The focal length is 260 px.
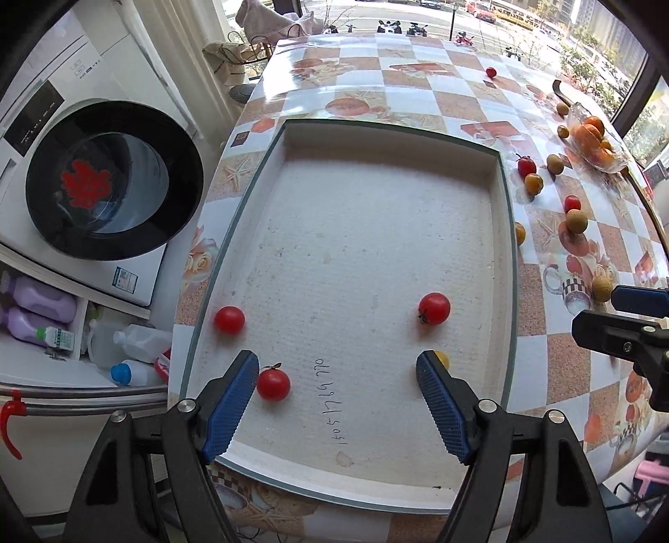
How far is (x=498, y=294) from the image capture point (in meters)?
0.169

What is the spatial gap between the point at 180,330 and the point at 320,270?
136 millimetres

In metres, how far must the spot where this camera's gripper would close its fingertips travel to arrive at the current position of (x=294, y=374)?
0.057

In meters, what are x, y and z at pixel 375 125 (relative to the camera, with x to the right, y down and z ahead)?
(0.035, -0.145, 0.200)

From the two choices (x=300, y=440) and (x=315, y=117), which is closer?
(x=300, y=440)

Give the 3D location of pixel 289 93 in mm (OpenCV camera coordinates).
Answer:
(-65, -264, 279)

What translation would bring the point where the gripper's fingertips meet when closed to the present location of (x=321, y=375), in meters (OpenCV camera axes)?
(-0.010, 0.027, 0.038)

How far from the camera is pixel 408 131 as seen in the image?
7.73 inches

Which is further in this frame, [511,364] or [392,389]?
[392,389]

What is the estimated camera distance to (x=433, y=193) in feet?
0.674

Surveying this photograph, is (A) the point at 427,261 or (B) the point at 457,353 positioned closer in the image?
(B) the point at 457,353

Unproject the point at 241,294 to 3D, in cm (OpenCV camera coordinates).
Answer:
(-7.6, 0.7, 19.6)

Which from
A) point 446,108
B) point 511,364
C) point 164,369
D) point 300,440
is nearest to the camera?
point 511,364

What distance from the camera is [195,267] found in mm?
212

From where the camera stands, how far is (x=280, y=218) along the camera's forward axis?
21.3 cm

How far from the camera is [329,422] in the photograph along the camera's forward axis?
0.520 ft

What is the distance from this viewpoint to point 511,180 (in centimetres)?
20.8

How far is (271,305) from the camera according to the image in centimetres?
18.9

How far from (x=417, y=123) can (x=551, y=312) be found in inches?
9.41

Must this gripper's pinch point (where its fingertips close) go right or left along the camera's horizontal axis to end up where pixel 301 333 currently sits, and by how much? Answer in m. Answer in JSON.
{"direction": "left", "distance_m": 0.025}

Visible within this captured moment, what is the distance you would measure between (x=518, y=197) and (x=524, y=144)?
0.343 ft

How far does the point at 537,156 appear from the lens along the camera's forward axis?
0.709ft

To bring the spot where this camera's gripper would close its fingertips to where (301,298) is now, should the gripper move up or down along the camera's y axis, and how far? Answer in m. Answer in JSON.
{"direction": "up", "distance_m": 0.025}

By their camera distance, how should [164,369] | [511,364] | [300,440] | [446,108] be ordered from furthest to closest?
[164,369] → [446,108] → [300,440] → [511,364]

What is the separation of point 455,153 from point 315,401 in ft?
0.787

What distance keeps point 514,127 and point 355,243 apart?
0.283 meters

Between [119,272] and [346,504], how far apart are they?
34.56 inches
